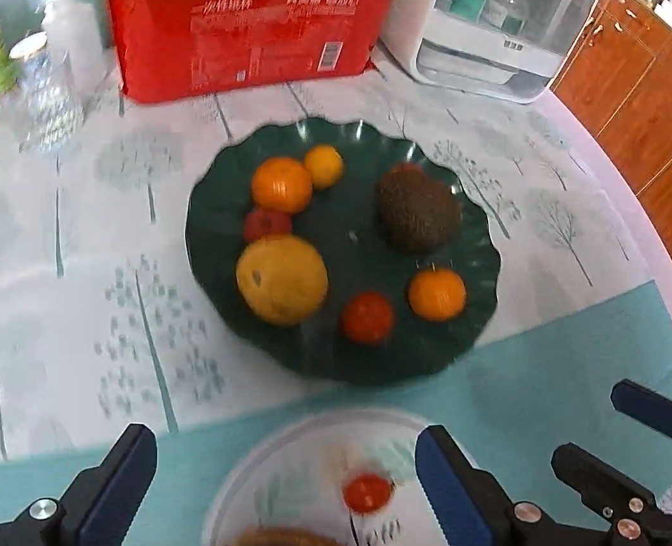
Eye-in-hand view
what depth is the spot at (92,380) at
Estimated at 8.3in.
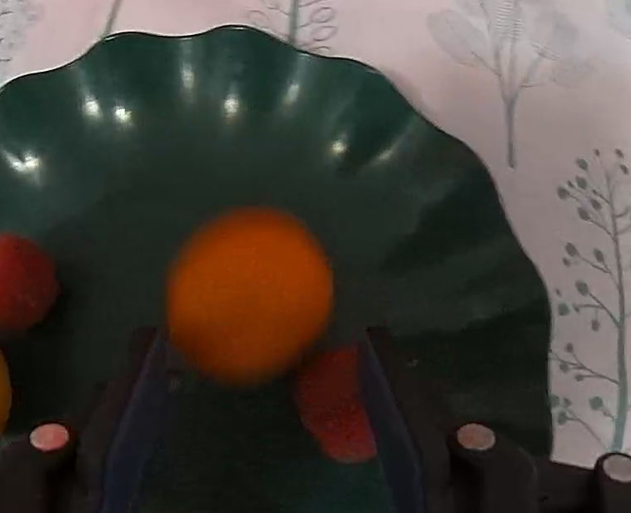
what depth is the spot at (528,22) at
Estimated at 7.9in.
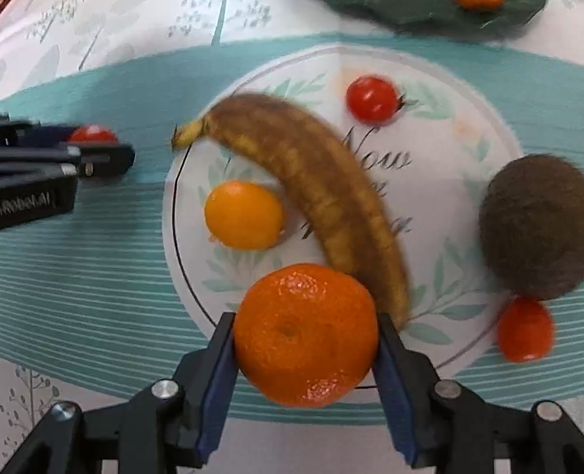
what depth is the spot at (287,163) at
Estimated at 5.9in.
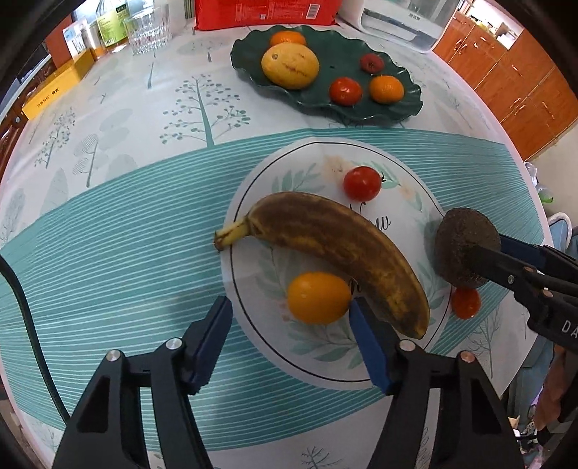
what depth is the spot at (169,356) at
Estimated at 2.5in.
